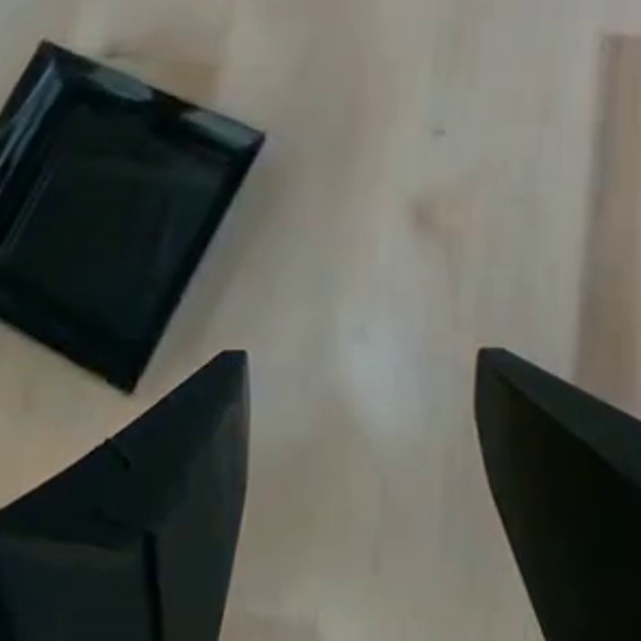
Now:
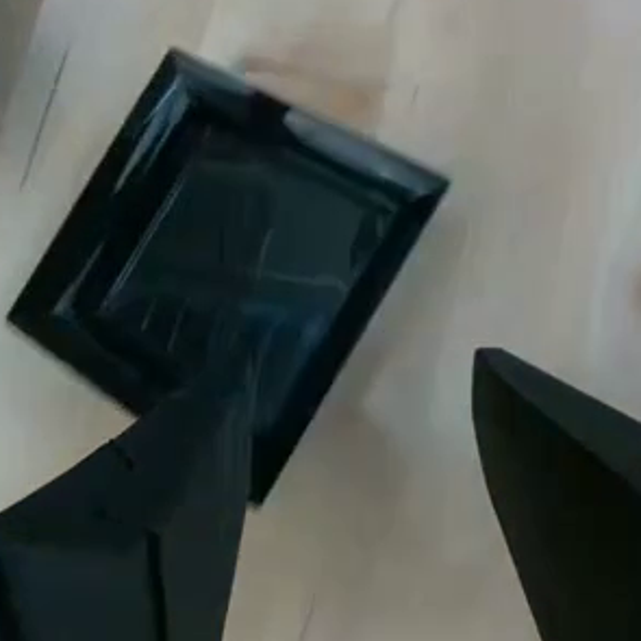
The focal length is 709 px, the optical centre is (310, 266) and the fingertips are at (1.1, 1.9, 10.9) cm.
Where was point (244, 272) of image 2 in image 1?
[112, 221]
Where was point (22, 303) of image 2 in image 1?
out of view
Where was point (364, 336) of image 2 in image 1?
[202, 263]
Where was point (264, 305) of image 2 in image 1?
[129, 245]
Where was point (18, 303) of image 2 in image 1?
out of view
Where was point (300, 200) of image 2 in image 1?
[154, 160]
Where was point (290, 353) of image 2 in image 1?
[148, 280]
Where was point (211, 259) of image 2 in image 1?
[85, 212]
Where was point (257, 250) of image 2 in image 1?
[121, 202]
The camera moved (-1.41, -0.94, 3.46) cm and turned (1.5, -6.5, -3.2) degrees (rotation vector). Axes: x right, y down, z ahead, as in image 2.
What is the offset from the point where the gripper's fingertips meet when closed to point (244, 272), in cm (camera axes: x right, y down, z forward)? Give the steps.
In image 1: (112, 221)
Lens distortion: small
With the camera's turn undone = (112, 221) rotated by (-1.5, 6.5, 3.2) degrees = (199, 232)
Shift in x = 199 - 244 = -45 px
Pixels from centre = 199 - 310 = -111 px
Depth = (focal length * move right - pixels from centre * move ahead) / shift = (709 * (-1.41) - (-111) * 3.46) / (-45) = (-999.69 - (-384.06)) / (-45) = -615.63 / (-45) = 13.7 cm
Right of the camera = (x - centre x) * depth / focal length = (244 - 310) * 13.7 / 709 = -1.3 cm
Down from the camera = (y - centre y) * depth / focal length = (272 - 266) * 13.7 / 709 = 0.1 cm
From the fingertips = (right, down, depth) - fingertips = (-1.3, 0.1, 13.7) - (1.1, 1.9, 10.9) = (-2.4, -1.8, 2.8) cm
Is that point where the fingertips would close? no
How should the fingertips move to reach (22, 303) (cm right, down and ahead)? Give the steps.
In image 1: out of view, so can't triangulate
Depth: about 13.4 cm
Right of the camera = (x - centre x) * depth / focal length = (22 - 310) * 13.4 / 709 = -5.4 cm
Down from the camera = (y - centre y) * depth / focal length = (303 - 266) * 13.4 / 709 = 0.7 cm
From the fingertips = (right, down, depth) - fingertips = (-5.4, 0.7, 13.4) - (1.1, 1.9, 10.9) = (-6.5, -1.2, 2.5) cm
Is that point where the fingertips would close? no
